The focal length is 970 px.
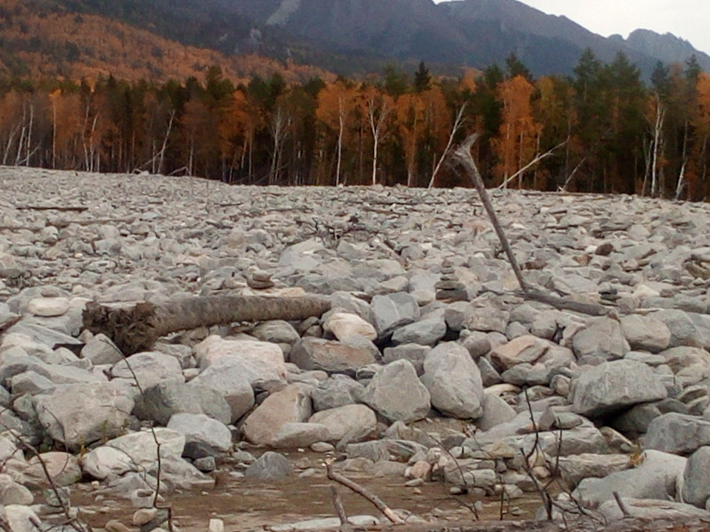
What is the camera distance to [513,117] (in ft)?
155

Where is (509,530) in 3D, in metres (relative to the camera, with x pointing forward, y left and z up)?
(2.67, -0.41, -0.71)

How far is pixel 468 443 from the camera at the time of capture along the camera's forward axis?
5.98 metres

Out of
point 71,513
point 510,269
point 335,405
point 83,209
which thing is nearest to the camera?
point 71,513

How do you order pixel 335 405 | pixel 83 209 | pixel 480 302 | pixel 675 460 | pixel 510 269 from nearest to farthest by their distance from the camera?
pixel 675 460 → pixel 335 405 → pixel 480 302 → pixel 510 269 → pixel 83 209

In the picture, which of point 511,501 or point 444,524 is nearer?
point 444,524

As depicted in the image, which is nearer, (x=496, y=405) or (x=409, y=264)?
(x=496, y=405)

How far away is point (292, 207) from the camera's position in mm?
22004

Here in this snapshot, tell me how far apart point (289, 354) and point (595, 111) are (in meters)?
43.3

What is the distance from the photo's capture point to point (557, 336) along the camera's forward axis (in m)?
8.76

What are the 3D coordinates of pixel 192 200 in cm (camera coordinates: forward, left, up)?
(2719, 459, 186)

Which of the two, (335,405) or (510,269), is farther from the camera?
(510,269)

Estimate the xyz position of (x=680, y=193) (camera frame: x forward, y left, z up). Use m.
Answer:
(48.54, -15.49, 3.49)

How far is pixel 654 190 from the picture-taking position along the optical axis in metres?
45.1

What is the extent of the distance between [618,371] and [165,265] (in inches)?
298

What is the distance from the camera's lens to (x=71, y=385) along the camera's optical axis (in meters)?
6.08

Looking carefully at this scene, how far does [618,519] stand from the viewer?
2813 mm

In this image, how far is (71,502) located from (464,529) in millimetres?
2826

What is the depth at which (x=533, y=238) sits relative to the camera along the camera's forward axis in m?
14.8

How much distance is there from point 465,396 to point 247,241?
876 cm

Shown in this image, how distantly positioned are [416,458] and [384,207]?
1607 cm

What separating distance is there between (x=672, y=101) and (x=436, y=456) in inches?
1785

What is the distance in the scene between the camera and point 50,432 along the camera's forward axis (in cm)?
576
